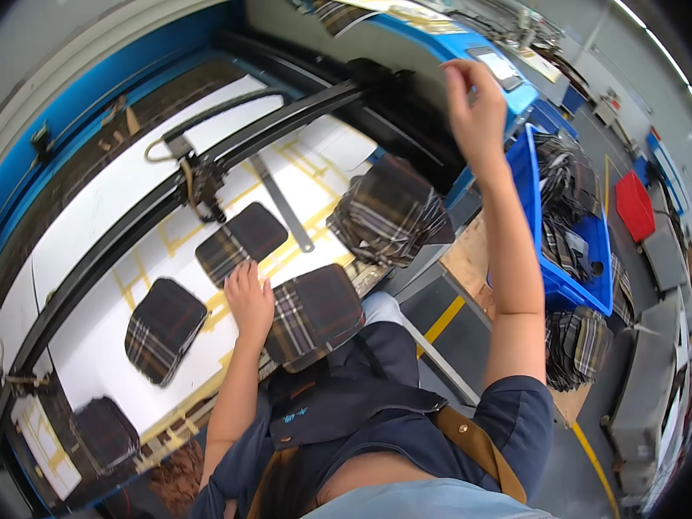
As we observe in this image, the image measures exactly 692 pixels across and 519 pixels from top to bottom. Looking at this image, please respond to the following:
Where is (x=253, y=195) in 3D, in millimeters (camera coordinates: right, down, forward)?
(-214, -148, 581)

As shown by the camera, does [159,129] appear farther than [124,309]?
Yes

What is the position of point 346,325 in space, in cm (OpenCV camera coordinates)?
(0.1, 13.0, 51.2)

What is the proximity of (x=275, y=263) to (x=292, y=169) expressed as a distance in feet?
0.810

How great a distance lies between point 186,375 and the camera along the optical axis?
422 mm

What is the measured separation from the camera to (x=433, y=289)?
1.340m

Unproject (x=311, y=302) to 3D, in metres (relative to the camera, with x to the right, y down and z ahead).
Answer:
(-0.066, 0.083, 0.505)

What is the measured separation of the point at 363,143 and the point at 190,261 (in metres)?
0.519

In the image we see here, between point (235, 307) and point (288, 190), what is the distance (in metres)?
0.299

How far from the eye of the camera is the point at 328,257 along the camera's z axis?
55.3cm

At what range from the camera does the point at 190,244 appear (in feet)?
1.718

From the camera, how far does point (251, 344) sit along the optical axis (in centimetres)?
42.6

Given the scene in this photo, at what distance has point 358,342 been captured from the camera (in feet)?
2.425

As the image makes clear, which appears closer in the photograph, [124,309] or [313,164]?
[124,309]

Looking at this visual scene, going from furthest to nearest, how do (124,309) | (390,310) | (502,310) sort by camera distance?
(390,310), (124,309), (502,310)

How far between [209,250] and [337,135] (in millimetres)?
442

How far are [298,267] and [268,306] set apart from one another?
10.4cm

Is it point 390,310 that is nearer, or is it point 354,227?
point 354,227

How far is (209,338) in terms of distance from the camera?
46.2 cm

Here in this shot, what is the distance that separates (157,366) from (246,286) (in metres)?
0.252

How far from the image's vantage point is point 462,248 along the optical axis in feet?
2.095

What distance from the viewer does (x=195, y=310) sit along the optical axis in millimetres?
460

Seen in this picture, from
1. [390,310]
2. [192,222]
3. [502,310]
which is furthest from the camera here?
[390,310]
